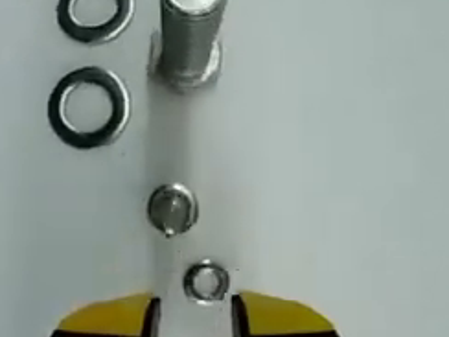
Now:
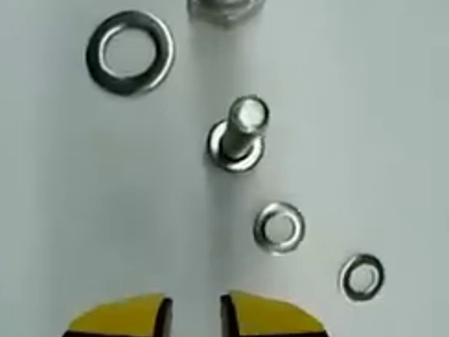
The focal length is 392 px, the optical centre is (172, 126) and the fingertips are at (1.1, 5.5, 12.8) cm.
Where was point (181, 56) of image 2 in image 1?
[136, 116]
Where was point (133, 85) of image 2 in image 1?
[88, 140]
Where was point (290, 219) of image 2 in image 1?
[216, 276]
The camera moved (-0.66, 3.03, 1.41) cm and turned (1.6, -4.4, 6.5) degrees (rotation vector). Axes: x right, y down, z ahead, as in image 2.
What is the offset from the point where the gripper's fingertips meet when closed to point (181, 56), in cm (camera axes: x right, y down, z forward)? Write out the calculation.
In image 1: (136, 116)
Lens distortion: small
Corrected for the turn = (136, 116) rotated by (-1.6, 4.4, -6.5) degrees = (166, 129)
Disparity in y = 129 - 56 = 73 px
Pixels from centre = 129 - 126 = 3 px
Depth = (focal length * move down - pixels from centre * move ahead) / disparity = (392 * 3.03 - 3 * 1.41) / 73 = (1187.76 - 4.23) / 73 = 1183.53 / 73 = 16.2 cm
Right of the camera = (x - centre x) * depth / focal length = (181 - 172) * 16.2 / 392 = 0.4 cm
Down from the camera = (y - centre y) * depth / focal length = (56 - 126) * 16.2 / 392 = -2.9 cm
From the fingertips = (right, down, depth) - fingertips = (0.4, -2.9, 16.2) - (1.1, 5.5, 12.8) = (-0.7, -8.4, 3.4) cm
Would the fingertips close on that exact spot? no
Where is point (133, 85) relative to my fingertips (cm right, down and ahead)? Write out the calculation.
In image 1: (88, 140)
Lens distortion: small
Corrected for the turn = (88, 140) rotated by (-1.6, 4.4, -6.5) degrees = (122, 158)
Disparity in y = 158 - 85 = 73 px
Pixels from centre = 158 - 126 = 32 px
Depth = (focal length * move down - pixels from centre * move ahead) / disparity = (392 * 3.03 - 32 * 1.41) / 73 = (1187.76 - 45.12) / 73 = 1142.64 / 73 = 15.7 cm
Right of the camera = (x - centre x) * depth / focal length = (133 - 172) * 15.7 / 392 = -1.6 cm
Down from the camera = (y - centre y) * depth / focal length = (85 - 126) * 15.7 / 392 = -1.6 cm
From the fingertips = (right, down, depth) - fingertips = (-1.6, -1.6, 15.7) - (1.1, 5.5, 12.8) = (-2.7, -7.1, 2.9) cm
Would the fingertips close on that exact spot? no
